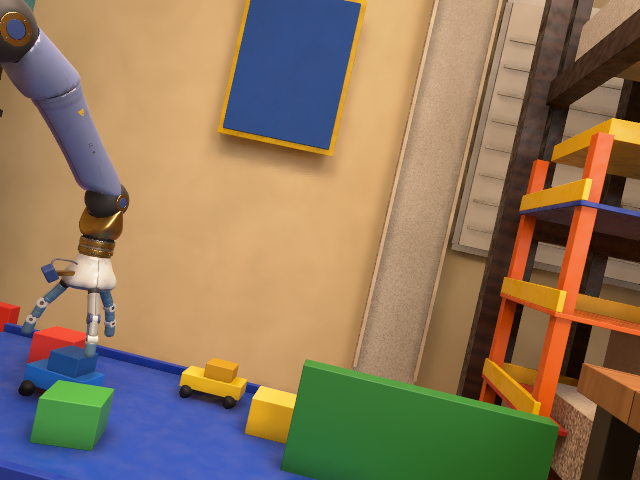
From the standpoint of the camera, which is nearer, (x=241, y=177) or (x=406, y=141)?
(x=406, y=141)

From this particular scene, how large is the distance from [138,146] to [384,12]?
140.9 cm

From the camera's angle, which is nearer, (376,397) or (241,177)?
(376,397)

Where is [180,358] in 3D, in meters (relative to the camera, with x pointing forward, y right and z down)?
(2.521, -0.709, 0.602)

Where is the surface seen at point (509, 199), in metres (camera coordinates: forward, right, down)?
(1.610, 0.615, -0.132)

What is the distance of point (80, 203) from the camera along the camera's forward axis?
8.404ft

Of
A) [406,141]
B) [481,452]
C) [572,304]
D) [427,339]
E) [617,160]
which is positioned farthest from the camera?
[427,339]

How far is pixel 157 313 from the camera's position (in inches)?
99.62

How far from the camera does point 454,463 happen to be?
80.0 cm

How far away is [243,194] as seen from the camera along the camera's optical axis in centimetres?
250.0

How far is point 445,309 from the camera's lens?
242.6cm

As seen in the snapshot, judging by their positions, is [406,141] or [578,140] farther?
[406,141]

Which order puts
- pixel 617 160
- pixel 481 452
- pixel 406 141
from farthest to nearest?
pixel 406 141
pixel 617 160
pixel 481 452

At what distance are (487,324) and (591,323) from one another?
0.508 m

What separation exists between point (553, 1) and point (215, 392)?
156.6cm

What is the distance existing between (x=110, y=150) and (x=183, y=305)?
0.882 m

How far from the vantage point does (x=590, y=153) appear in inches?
45.03

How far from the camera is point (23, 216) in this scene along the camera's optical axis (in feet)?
8.477

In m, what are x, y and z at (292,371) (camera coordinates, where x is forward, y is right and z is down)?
(2.479, -0.137, 0.657)

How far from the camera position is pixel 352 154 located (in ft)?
8.074

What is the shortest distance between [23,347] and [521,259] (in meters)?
1.351

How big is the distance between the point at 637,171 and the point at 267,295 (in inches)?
65.43

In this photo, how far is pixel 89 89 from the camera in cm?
256.0
